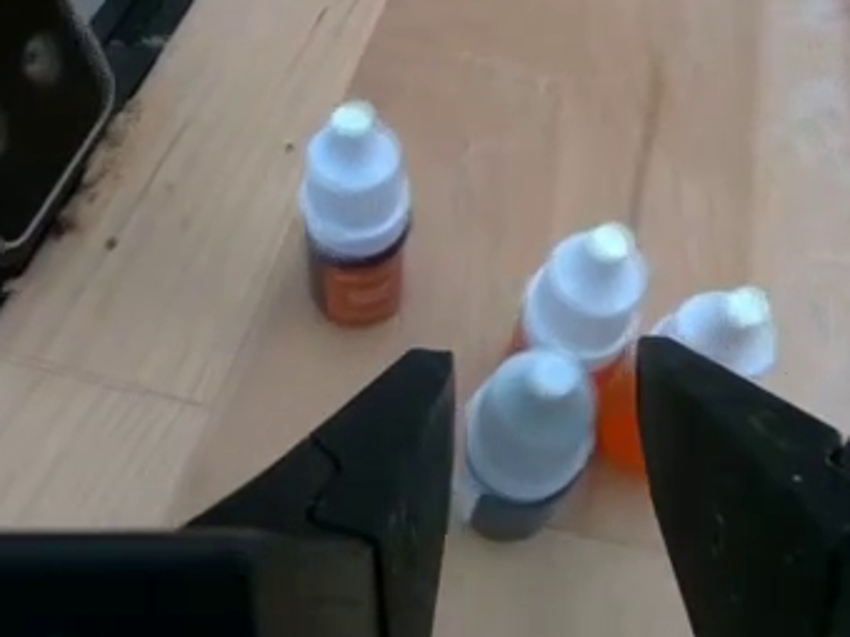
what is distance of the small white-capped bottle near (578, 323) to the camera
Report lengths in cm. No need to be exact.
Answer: 12 cm.
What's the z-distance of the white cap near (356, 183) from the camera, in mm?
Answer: 121 mm.
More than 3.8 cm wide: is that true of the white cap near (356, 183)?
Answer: No.
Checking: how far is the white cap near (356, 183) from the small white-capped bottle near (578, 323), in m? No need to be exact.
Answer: 0.04 m.
